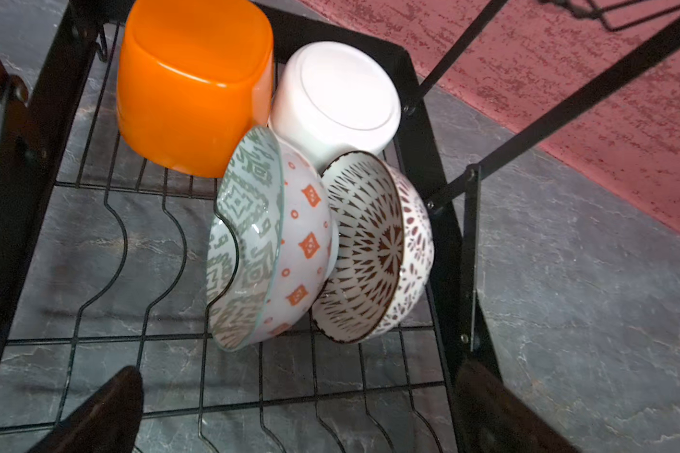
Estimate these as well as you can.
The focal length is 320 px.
Is it at most 0.3m in a straight line from the gripper's fingertips to the orange bowl at pixel x=189, y=75?
Yes
Does the dish rack at pixel x=34, y=145 lie more than 0.08m away from the gripper's fingertips in a direct line?
Yes
To get the orange bowl at pixel x=189, y=75 over to the brown-patterned bowl at pixel x=378, y=244, would it have to go right or left in the image?
right
Could you check if the green-patterned bowl at pixel x=264, y=244 is to the left or right of the dish rack at pixel x=34, y=145 in this image?
right
In the frame, is the white bowl at pixel x=338, y=96 right or left of the jaws?
right
From what you can see on screen, is the orange bowl at pixel x=189, y=75 up or down from the brown-patterned bowl at pixel x=378, y=244?
up
